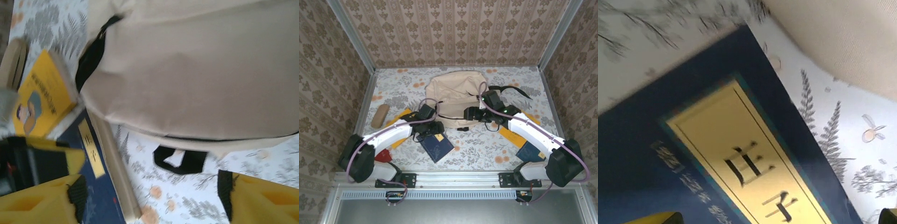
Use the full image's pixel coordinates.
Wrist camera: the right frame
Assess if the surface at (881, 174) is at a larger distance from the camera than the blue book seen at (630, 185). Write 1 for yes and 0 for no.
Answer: 1
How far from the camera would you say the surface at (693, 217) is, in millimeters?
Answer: About 121 millimeters
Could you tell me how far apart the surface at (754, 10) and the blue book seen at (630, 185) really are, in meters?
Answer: About 0.092 meters
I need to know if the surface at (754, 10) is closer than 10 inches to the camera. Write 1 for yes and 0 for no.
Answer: 1
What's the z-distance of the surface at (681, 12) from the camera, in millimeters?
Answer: About 125 millimeters
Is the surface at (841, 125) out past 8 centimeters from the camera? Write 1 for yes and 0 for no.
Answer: 1
